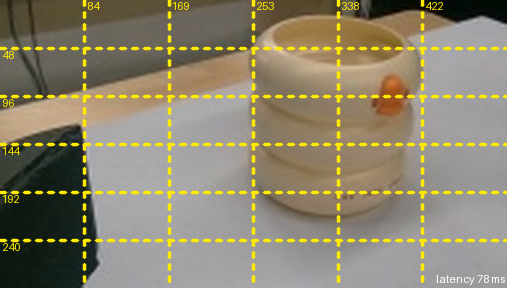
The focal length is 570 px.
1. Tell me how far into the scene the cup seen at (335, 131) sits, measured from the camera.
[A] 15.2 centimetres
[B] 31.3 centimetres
B
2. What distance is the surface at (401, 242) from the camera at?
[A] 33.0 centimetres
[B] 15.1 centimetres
A
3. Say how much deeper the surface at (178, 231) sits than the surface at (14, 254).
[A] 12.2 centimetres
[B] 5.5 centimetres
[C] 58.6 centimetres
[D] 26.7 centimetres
D
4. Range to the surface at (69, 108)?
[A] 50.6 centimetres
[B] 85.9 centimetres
A
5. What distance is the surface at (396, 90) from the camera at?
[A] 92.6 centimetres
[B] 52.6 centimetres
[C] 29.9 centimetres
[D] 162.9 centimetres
C
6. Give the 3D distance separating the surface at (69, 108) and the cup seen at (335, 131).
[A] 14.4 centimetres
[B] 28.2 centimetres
B
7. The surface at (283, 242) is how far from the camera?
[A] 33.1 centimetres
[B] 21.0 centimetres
A
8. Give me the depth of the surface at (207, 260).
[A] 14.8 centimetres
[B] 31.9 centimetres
B
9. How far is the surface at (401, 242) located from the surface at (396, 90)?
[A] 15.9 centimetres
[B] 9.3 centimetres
B
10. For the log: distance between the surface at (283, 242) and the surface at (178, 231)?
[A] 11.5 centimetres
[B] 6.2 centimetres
B
